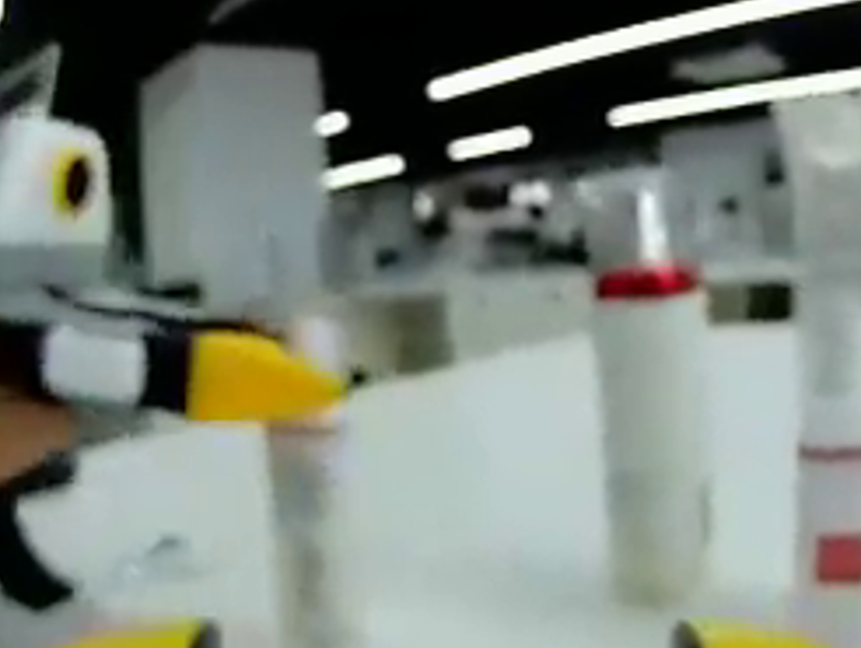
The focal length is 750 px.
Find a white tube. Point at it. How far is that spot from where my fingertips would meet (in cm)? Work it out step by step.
Where the fingertips would meet: pixel (516, 616), depth ~ 12.8 cm
White tube: pixel (649, 327), depth ~ 26.7 cm
Ahead = object depth - fingertip depth = 26.7 - 12.8 = 13.9 cm
Right of the fingertips ~ 6.0 cm
Down from the fingertips ~ -5.0 cm
Total distance = sqrt(ahead**2 + right**2 + down**2) = sqrt(13.9**2 + 6.0**2 + (-5.0)**2) = 15.9 cm
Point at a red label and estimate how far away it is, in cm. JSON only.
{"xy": [841, 555], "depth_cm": 17.2}
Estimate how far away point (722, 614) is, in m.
0.253
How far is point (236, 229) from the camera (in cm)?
446.8
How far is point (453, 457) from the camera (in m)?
0.526
